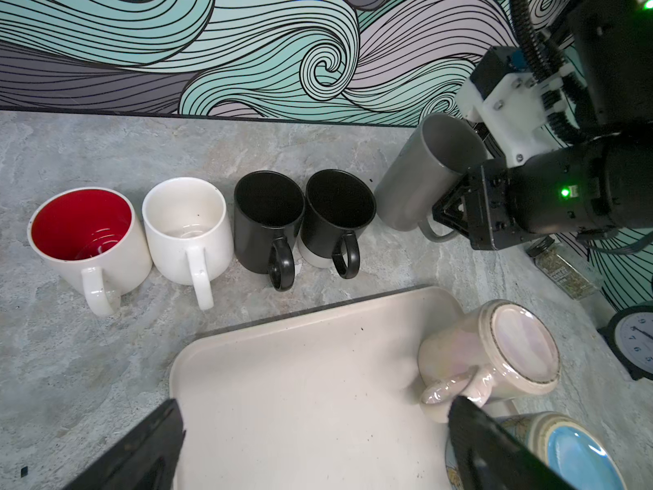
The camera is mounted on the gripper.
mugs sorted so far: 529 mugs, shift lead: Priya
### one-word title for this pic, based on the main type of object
Mugs

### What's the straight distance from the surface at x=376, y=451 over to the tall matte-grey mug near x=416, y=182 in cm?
26.6

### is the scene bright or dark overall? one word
Bright

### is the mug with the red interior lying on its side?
No, it's standing upright.

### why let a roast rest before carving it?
Resting helps the meat hold on to its juices when you cut it.

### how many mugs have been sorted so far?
529 mugs

